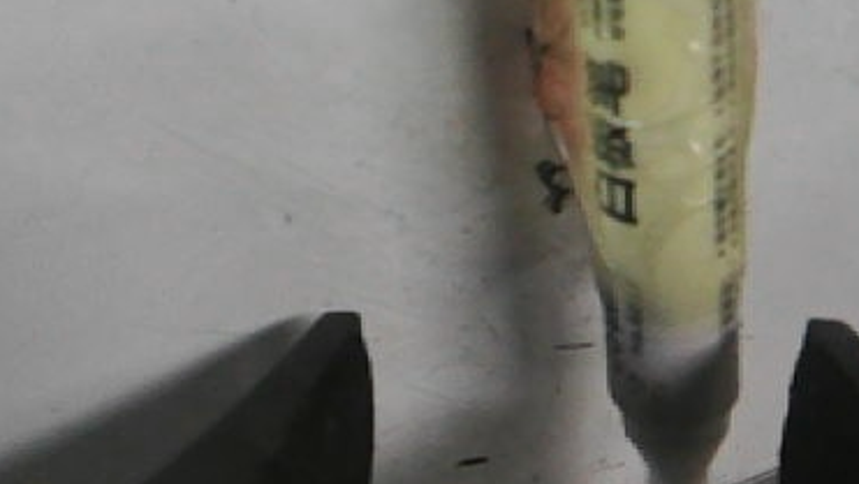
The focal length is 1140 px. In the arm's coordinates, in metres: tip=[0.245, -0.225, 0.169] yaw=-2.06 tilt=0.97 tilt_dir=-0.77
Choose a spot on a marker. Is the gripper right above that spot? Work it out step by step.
Marker: at (658, 28)
Going straight down, the gripper lands at: (505, 448)
Gap right in the picture ≈ -0.008 m, after correcting for the viewing angle (in raw pixels, the point is right of the landing spot)
Gap up in the picture ≈ 0.025 m
Picture right, in the arm's axes = (cos(yaw), sin(yaw)) = (cos(-2.06), sin(-2.06)) = (-0.470, -0.883)
Picture up, in the arm's axes = (-sin(yaw), cos(yaw)) = (0.883, -0.470)
Move = gap right × picture right + gap up × picture up = -0.008 × (-0.470, -0.883) + 0.025 × (0.883, -0.470) = (0.026, -0.005) m
Goal = tip + move = (0.245, -0.225) + (0.026, -0.005) = (0.271, -0.230) m
Distance to move = √(0.026² + (-0.005)²) = 0.026 m
Lined up (within 0.02 m)? 0.026 ≥ 0.02, so no
